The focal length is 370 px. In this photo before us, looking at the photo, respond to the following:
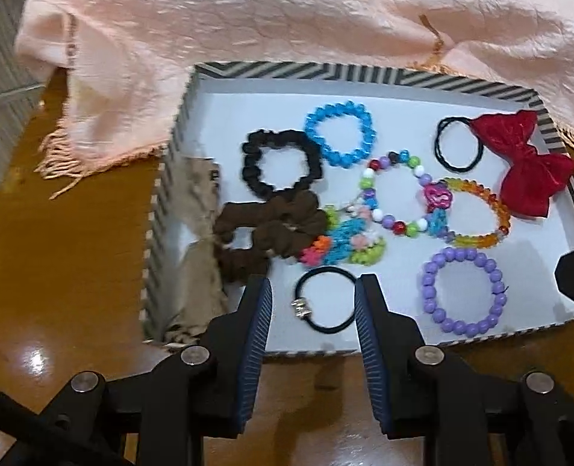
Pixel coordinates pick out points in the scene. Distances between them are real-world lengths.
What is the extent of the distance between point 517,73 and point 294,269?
0.31 metres

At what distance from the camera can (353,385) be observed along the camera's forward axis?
217 mm

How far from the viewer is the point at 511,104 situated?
0.30m

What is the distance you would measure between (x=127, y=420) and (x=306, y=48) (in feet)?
1.12

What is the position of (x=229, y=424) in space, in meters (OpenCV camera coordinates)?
(-0.013, 0.041, 0.070)

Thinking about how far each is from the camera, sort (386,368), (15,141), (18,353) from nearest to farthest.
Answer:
1. (386,368)
2. (18,353)
3. (15,141)

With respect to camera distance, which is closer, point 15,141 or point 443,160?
point 443,160

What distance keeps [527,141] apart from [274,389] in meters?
0.29

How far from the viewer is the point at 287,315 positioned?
235mm

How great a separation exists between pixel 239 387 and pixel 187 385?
1.2cm

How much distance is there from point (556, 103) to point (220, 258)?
1.235ft

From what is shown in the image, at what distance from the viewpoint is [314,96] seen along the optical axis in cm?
31.3

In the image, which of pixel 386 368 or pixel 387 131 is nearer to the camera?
pixel 386 368

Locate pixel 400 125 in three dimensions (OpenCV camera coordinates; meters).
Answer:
(0.099, -0.092, 0.301)

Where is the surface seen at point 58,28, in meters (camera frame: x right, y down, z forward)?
(-0.203, -0.167, 0.237)

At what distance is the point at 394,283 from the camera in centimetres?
24.3

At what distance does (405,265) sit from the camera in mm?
249

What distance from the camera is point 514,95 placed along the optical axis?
29.5cm

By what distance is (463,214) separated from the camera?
0.27 metres

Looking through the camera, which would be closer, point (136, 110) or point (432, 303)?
point (432, 303)

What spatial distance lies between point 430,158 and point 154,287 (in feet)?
0.77

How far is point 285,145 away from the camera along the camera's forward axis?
0.930 feet

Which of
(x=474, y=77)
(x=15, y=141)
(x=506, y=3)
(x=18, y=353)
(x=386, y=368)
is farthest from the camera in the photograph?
(x=15, y=141)
